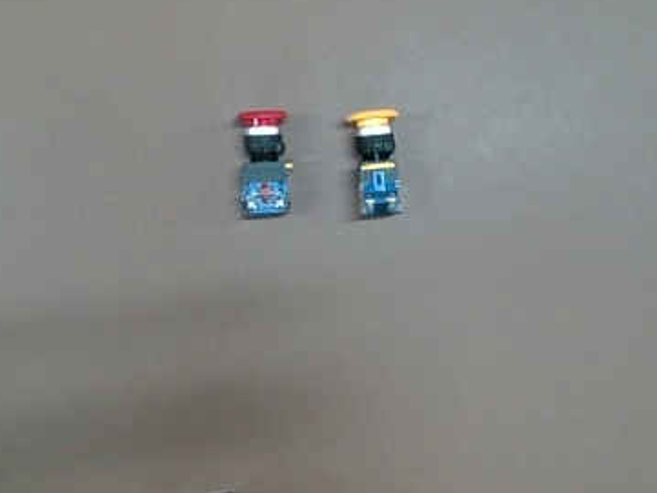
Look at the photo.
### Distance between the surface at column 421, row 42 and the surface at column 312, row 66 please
85 millimetres

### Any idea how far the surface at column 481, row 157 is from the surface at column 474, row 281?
97 millimetres

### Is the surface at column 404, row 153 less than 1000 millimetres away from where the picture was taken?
yep

